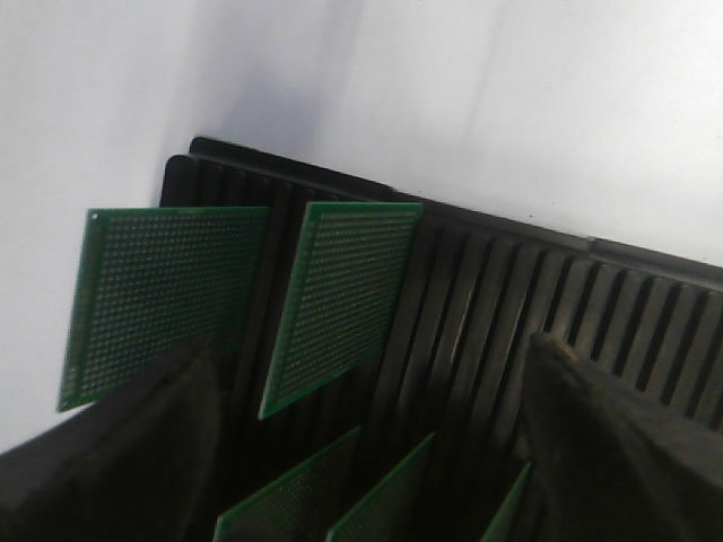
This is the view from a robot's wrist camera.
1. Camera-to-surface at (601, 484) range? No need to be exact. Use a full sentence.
The estimated depth of the surface at (601, 484) from the camera is 8 cm.
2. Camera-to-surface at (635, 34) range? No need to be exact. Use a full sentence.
The estimated depth of the surface at (635, 34) from the camera is 23 cm.
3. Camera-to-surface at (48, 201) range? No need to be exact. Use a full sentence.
The estimated depth of the surface at (48, 201) from the camera is 27 cm.
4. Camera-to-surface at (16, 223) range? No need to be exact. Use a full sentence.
The estimated depth of the surface at (16, 223) from the camera is 27 cm.
